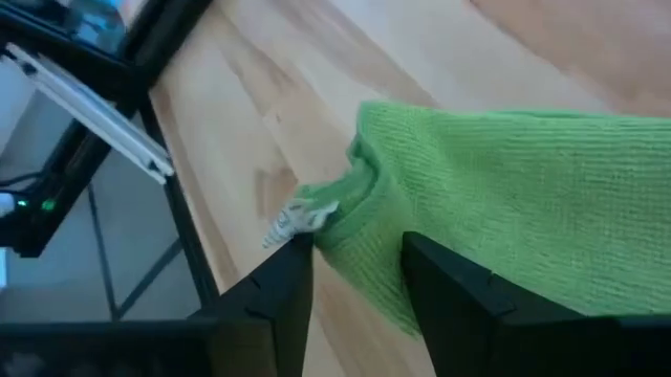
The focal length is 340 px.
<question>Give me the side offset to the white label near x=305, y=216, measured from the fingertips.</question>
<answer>1.9 centimetres left, more or less.</answer>
